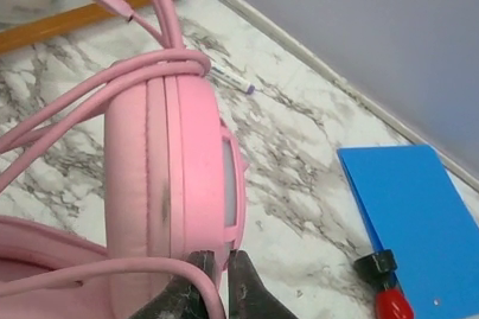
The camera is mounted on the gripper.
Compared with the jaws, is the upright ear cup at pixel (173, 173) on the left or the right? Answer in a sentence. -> Relative to my fingers, the upright ear cup at pixel (173, 173) is on my left.
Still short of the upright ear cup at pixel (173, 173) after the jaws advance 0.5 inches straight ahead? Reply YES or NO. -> YES
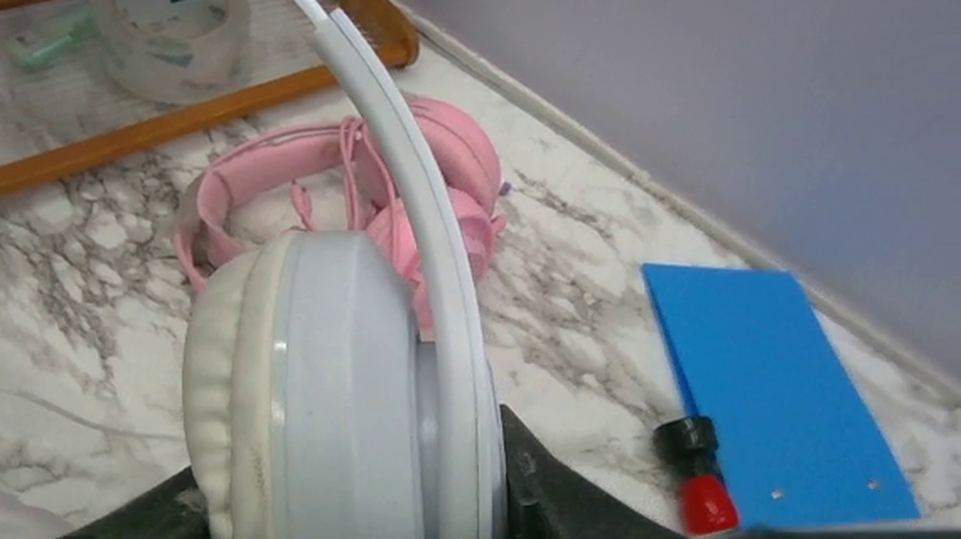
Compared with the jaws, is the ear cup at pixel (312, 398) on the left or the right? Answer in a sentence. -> Relative to my fingers, the ear cup at pixel (312, 398) is on my left.
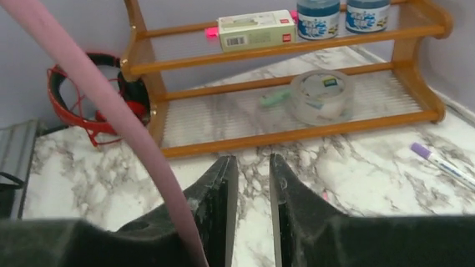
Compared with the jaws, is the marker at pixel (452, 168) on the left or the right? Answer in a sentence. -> Relative to my fingers, the marker at pixel (452, 168) is on my right.
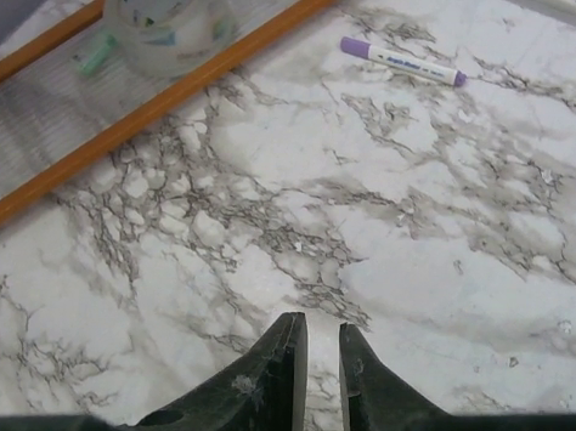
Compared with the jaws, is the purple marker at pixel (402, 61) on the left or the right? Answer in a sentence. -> Relative to my fingers, the purple marker at pixel (402, 61) is on my right.
